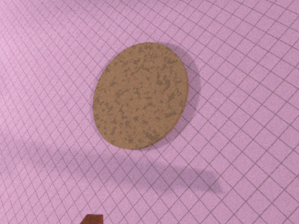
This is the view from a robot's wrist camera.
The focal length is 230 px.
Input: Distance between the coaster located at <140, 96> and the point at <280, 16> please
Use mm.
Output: About 114 mm
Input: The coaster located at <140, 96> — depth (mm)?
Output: About 185 mm
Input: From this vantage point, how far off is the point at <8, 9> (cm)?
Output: About 35.1 cm
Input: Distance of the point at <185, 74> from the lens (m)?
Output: About 0.167 m
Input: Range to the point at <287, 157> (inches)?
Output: About 4.9 in
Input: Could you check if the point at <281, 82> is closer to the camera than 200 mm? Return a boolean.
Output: True
